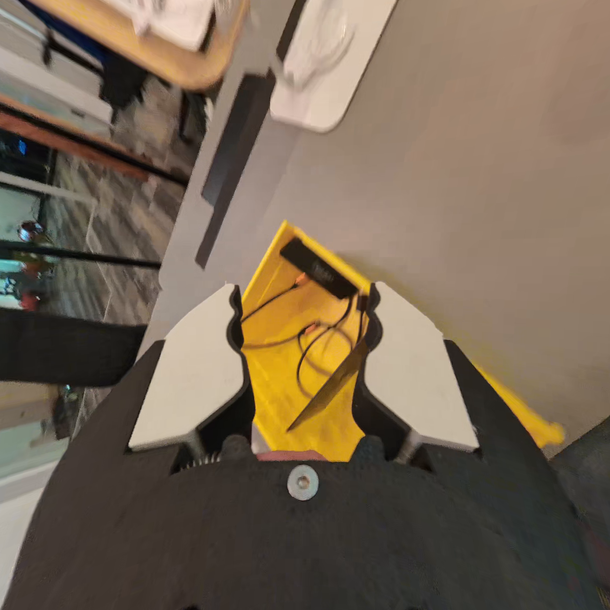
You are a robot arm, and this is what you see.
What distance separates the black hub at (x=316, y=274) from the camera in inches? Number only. 12.4
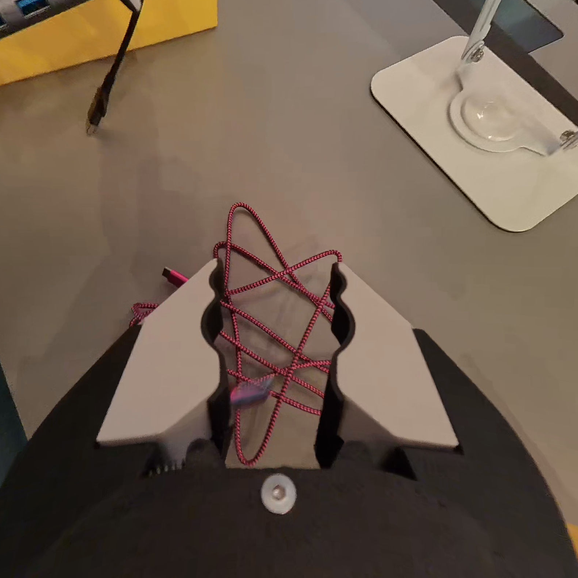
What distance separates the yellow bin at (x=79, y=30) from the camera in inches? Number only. 10.4
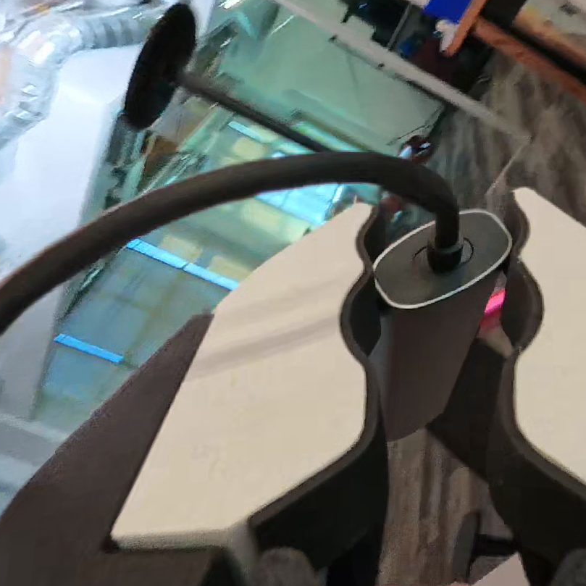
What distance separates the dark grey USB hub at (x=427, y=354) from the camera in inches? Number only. 4.8
